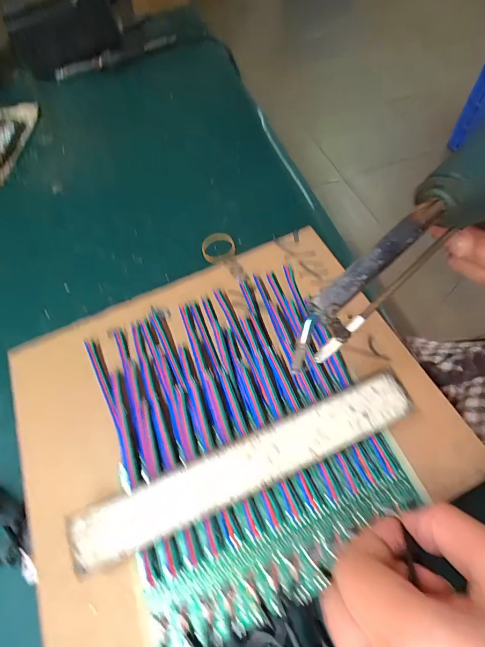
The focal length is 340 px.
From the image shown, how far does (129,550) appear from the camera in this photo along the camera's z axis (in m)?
0.172

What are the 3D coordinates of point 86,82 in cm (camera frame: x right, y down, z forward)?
(-22.1, -34.1, 48.2)

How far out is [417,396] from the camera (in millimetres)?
214

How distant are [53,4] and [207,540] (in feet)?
2.006

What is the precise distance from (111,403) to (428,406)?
0.664 feet

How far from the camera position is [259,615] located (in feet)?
0.554

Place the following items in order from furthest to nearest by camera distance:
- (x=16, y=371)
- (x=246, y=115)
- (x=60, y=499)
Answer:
(x=246, y=115) → (x=16, y=371) → (x=60, y=499)

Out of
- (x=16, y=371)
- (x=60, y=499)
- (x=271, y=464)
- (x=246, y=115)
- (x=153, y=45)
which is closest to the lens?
(x=271, y=464)

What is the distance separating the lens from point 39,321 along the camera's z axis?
312 mm

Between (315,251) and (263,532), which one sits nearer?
(263,532)

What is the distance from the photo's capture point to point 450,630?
0.352 ft

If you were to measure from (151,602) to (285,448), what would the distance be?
0.104m

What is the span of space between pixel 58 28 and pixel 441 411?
619 mm

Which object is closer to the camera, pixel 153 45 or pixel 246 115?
pixel 246 115

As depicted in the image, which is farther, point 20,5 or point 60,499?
point 20,5

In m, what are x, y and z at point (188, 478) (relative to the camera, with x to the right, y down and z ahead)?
(-0.029, 0.084, 0.183)

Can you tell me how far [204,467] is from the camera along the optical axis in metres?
0.186

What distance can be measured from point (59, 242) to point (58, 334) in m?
0.151

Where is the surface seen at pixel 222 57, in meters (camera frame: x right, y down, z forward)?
(-0.030, -0.415, 0.528)

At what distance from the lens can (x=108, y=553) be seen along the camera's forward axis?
17.2 cm

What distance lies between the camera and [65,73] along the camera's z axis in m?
0.486

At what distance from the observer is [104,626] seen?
174 millimetres

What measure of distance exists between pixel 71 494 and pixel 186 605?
97mm
